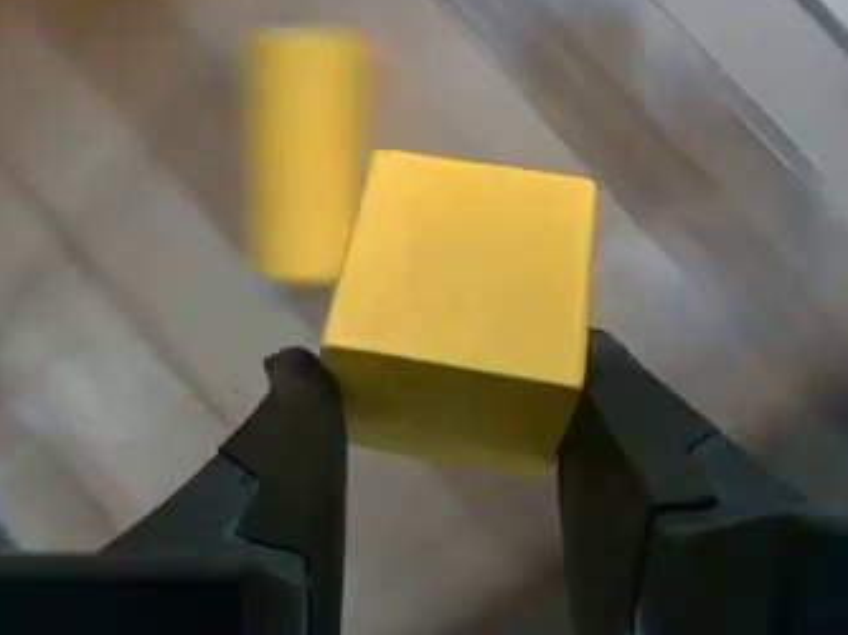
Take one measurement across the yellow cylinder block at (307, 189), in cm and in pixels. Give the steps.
Physical size ≈ 6.6 cm
Edge pixels: (307, 29), (307, 285)
Apparent size = 285 - 29 = 256 px
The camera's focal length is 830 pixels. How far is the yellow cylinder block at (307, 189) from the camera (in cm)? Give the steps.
Distance from the camera = focal length × physical size / apparent size = 830 × 6.6 / 256 = 21.4 cm
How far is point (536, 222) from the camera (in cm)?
10.1
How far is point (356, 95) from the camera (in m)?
0.217
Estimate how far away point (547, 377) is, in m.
0.089
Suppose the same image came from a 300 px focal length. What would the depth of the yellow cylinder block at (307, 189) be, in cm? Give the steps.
Distance from the camera = focal length × physical size / apparent size = 300 × 6.6 / 256 = 7.7 cm
